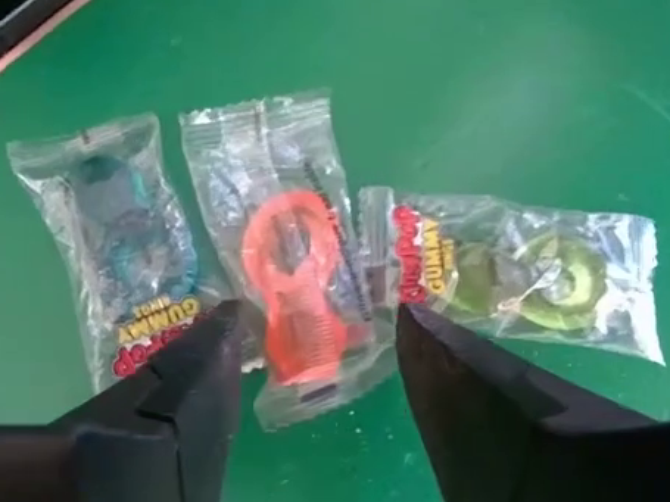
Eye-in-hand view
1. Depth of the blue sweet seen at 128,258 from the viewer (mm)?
roughly 114mm
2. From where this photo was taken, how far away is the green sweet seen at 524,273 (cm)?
roughly 12.7cm
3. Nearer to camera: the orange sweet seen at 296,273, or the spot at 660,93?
the orange sweet seen at 296,273
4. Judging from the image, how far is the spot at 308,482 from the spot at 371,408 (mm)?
roughly 22mm
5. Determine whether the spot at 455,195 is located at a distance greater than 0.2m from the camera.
no
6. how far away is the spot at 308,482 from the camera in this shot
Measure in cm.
roughly 10.9cm
